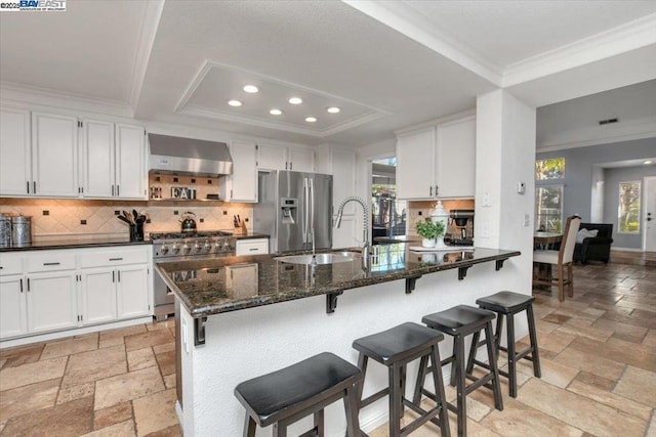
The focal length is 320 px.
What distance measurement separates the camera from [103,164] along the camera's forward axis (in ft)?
11.6

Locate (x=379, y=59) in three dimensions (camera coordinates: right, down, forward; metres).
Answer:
(0.38, -1.17, 2.35)

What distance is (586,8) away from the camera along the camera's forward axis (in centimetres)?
196

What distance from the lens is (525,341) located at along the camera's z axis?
10.1ft

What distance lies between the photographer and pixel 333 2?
1.72 metres

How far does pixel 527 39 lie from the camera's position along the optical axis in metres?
2.31

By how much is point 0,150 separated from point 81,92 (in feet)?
3.00

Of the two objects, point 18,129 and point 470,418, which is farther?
point 18,129

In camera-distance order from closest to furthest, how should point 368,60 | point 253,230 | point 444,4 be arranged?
point 444,4
point 368,60
point 253,230

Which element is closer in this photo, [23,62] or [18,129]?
[23,62]

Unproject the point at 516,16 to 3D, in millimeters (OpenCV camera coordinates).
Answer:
(1216, -1305, 2059)

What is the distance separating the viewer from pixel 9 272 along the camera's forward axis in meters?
2.87

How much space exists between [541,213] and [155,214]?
10.1m

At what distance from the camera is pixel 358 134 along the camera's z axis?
4512 millimetres

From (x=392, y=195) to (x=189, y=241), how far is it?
724cm

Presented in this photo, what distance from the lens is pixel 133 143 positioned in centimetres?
371

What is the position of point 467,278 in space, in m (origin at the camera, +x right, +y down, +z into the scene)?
(1.09, 0.47, 2.47)

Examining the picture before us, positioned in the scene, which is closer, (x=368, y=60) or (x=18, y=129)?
(x=368, y=60)

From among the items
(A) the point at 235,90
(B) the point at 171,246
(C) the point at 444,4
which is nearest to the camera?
(C) the point at 444,4

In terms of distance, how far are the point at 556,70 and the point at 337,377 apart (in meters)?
2.78

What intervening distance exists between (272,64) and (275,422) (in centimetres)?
233

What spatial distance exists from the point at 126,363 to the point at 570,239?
555 centimetres

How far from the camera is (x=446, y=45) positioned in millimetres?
2293
